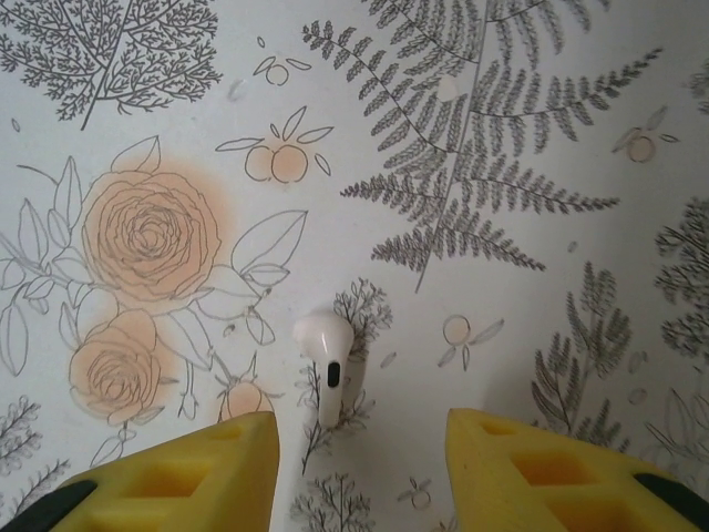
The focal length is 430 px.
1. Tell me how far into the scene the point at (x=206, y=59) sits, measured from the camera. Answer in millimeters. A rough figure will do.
118
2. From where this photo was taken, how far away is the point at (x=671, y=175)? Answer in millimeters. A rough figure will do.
123
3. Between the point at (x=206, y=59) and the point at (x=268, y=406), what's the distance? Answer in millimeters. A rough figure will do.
99
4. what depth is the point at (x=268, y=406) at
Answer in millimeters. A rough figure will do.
125
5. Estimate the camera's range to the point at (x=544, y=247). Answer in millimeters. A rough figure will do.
124
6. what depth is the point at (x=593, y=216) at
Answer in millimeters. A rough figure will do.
123
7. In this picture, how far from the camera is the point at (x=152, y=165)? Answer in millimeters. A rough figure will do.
120
